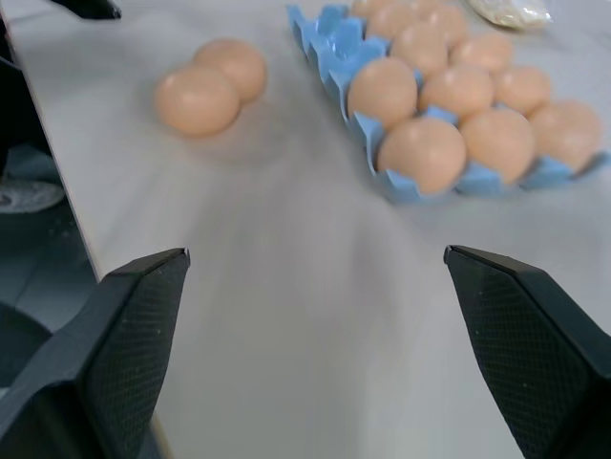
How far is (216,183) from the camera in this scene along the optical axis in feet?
0.732

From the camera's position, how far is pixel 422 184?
0.207 meters

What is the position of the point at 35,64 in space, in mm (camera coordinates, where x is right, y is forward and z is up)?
(-209, 298, 130)

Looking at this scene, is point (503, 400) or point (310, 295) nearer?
point (503, 400)

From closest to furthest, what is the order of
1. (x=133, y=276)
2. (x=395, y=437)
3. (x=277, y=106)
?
(x=133, y=276)
(x=395, y=437)
(x=277, y=106)

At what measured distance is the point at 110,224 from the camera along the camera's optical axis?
7.77 inches

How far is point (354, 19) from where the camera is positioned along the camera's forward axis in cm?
31.6

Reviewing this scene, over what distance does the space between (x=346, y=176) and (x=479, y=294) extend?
0.156 metres

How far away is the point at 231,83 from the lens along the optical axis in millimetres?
252

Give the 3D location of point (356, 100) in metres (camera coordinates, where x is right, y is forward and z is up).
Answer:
(0.036, 0.231, 0.078)

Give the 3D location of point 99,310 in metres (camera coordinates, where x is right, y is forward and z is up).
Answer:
(-0.034, 0.065, -0.014)

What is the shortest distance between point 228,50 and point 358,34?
11.4cm

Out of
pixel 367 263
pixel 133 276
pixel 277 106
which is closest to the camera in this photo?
pixel 133 276

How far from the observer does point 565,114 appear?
0.235m

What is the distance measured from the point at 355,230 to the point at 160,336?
139mm

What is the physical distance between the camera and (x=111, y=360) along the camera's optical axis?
0.060 m

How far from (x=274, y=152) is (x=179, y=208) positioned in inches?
2.93

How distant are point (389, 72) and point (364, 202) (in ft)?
0.277

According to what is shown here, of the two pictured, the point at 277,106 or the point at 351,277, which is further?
the point at 277,106

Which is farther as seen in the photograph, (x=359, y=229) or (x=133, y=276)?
(x=359, y=229)

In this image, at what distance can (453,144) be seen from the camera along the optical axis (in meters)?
0.206

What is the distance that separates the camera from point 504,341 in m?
0.076

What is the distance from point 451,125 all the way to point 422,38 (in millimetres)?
97
